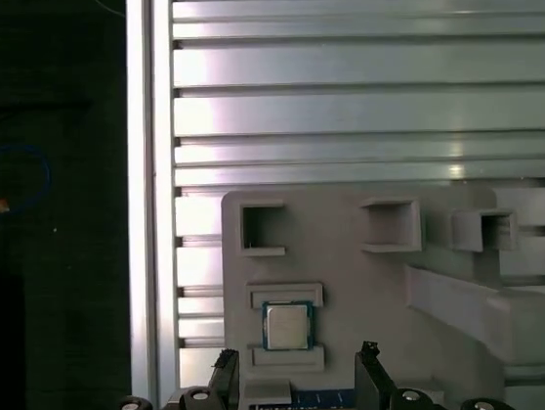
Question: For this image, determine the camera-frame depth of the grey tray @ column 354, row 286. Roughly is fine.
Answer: 12 in

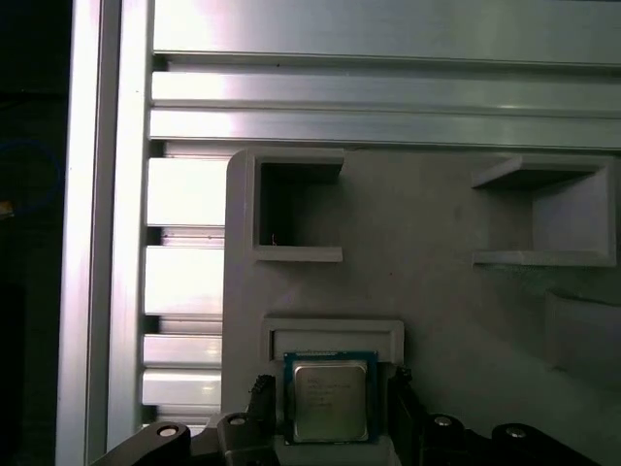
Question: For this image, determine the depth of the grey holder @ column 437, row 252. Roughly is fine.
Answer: 7 in

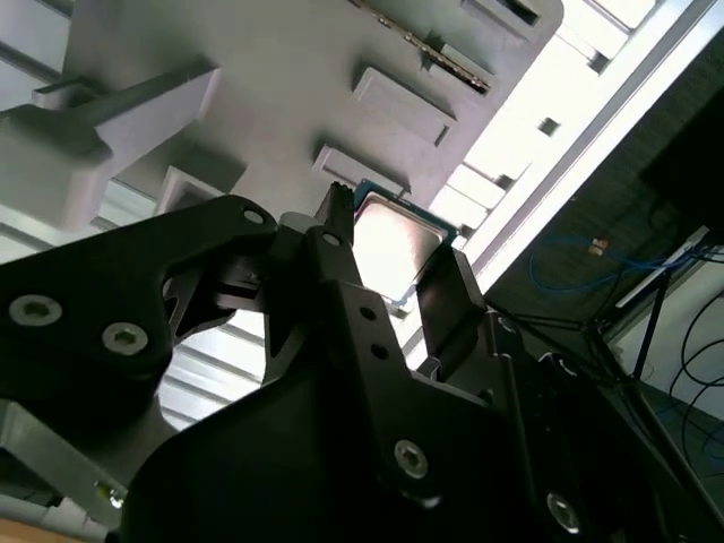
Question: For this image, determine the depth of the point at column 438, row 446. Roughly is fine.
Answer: 3 in

